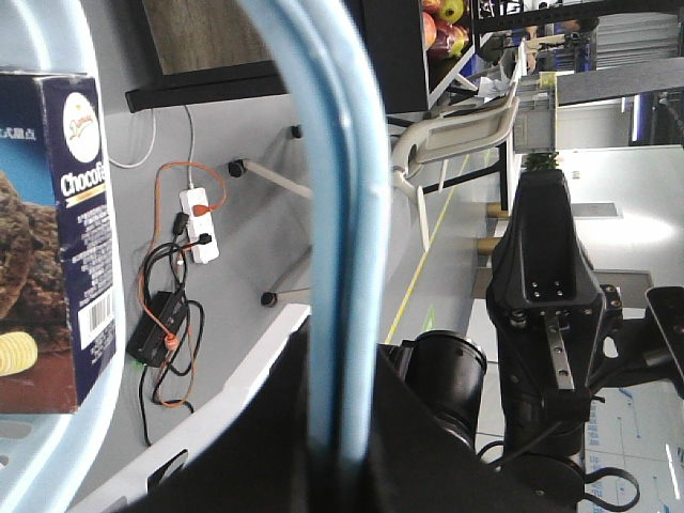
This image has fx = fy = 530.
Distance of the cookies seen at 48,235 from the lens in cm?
18.3 centimetres
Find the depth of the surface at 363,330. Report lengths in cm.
7.5 centimetres
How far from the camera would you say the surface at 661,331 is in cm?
32.1 centimetres
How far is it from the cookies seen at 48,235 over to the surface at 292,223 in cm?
197.9 centimetres
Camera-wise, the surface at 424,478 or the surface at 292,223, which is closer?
The surface at 424,478
